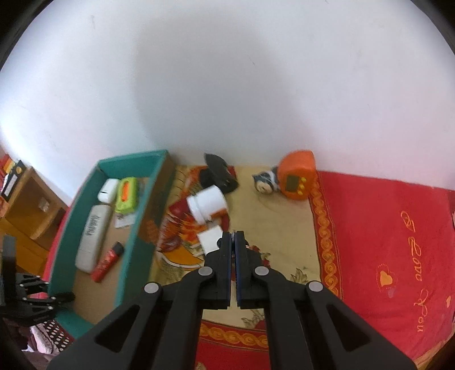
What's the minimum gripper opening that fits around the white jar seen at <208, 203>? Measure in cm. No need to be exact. About 5 cm across.
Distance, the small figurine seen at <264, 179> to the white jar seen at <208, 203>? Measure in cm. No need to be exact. About 8 cm apart.
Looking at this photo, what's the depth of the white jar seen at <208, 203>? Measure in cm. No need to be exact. Around 22 cm.
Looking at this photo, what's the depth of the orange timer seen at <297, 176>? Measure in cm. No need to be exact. About 21 cm from the camera.
